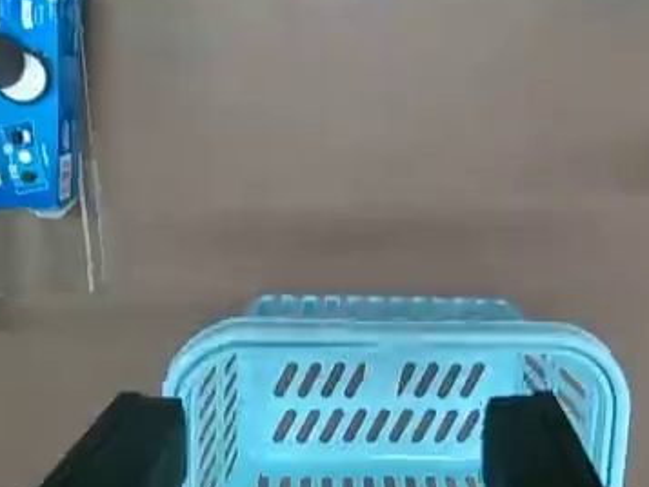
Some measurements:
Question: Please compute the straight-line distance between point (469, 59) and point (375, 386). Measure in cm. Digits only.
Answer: 31.2

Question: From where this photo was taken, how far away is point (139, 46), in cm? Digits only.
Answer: 59.9

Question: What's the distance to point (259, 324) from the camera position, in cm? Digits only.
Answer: 47.4

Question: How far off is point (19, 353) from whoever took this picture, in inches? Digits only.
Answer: 26.2

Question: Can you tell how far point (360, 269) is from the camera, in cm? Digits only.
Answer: 64.5

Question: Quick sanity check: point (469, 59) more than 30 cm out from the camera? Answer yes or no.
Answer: yes

